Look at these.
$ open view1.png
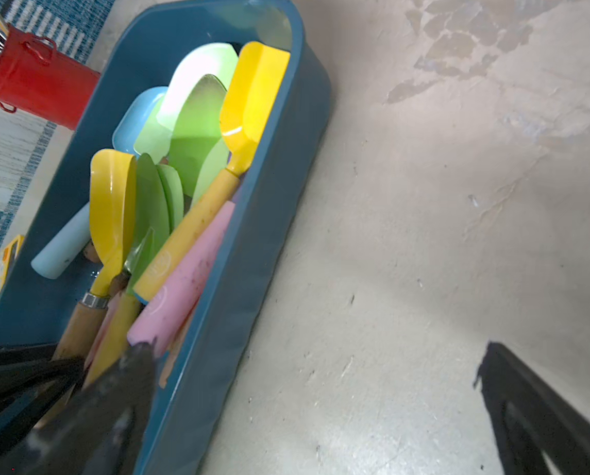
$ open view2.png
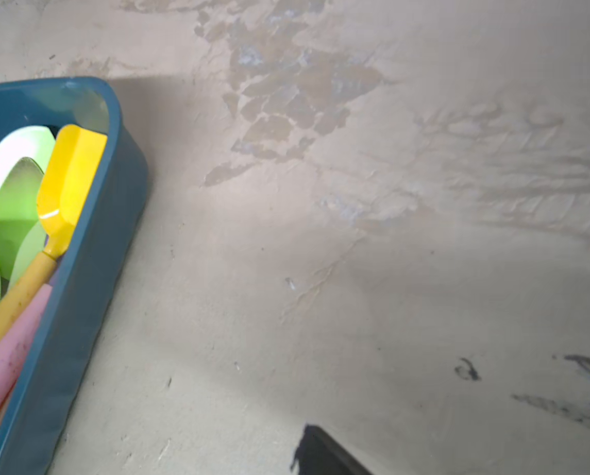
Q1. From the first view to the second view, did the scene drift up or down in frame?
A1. down

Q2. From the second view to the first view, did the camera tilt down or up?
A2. down

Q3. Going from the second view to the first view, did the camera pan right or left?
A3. left

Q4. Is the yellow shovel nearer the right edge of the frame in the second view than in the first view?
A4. no

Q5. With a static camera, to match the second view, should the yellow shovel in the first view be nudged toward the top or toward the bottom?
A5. toward the bottom

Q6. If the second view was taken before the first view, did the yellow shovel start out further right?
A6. no

